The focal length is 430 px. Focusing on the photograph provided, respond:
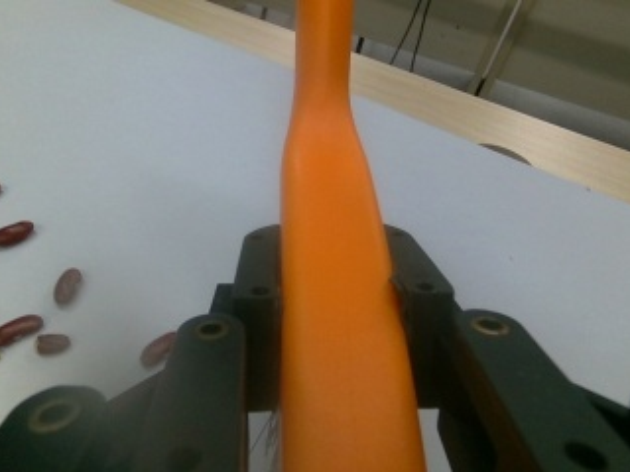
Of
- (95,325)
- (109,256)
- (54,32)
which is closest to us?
(95,325)

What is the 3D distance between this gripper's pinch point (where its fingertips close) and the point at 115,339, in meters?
0.089

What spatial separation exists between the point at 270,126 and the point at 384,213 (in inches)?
3.46

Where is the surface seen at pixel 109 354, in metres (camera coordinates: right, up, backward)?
(-0.073, -0.042, -0.147)

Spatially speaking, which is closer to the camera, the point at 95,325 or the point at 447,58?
the point at 95,325

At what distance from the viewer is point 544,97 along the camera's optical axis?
1.253 metres

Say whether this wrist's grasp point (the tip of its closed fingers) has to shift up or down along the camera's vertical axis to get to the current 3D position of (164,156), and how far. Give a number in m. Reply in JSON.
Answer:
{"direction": "up", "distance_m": 0.049}

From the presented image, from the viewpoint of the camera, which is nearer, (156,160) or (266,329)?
(266,329)

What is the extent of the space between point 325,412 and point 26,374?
125mm

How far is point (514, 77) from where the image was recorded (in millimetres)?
1237

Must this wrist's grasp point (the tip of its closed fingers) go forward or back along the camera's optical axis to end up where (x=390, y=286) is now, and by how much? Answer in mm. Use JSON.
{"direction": "back", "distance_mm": 33}

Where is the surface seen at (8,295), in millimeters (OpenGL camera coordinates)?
(-118, -23, -155)

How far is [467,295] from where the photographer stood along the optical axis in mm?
189

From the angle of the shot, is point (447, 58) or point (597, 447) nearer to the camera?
point (597, 447)

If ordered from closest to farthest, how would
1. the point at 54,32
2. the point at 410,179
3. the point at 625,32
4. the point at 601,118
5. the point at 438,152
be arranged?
the point at 410,179, the point at 438,152, the point at 54,32, the point at 625,32, the point at 601,118

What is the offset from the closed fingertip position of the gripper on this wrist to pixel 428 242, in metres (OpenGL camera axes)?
(0.052, 0.003, -0.093)

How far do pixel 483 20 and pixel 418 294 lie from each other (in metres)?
1.312

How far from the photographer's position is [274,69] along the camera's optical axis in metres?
0.296

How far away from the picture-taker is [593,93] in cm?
117.2

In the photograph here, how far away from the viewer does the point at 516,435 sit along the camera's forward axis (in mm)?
50

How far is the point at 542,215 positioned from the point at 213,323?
211 millimetres

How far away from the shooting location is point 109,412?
0.194ft

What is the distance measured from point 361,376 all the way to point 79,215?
0.551ft

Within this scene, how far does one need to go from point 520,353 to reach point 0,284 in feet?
0.588

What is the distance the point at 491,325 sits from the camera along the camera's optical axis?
0.236ft

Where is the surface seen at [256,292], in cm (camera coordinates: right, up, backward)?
(-1.1, -1.0, -7.9)

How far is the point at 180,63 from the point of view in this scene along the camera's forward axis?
287 mm
